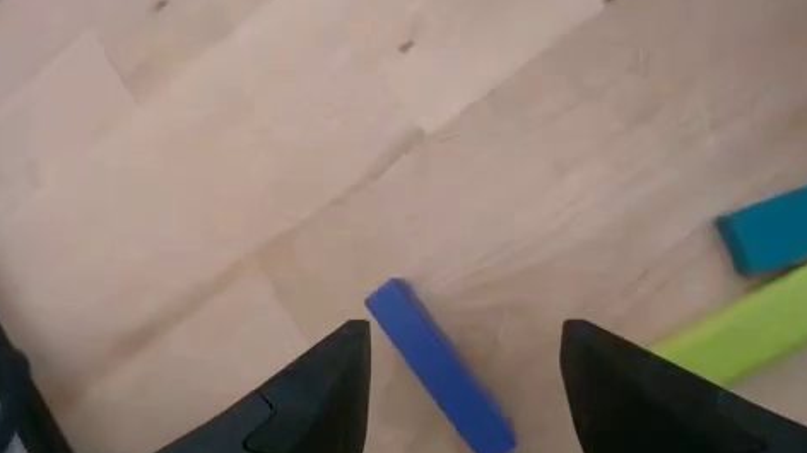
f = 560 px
In a Ken Burns effect going from the blue bar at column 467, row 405 to the long green block at column 794, row 308, does the view drift left or right?
[1] left
[2] right
Answer: [2]
In image terms, which way, right or left, should the gripper shift to go from the blue bar over to the long green block at column 794, row 308?
[1] left
[2] right
Answer: [2]
If pixels are streamed from the bottom row upward, does the blue bar arrive after the long green block at column 794, row 308?
[1] no
[2] yes
Answer: [1]
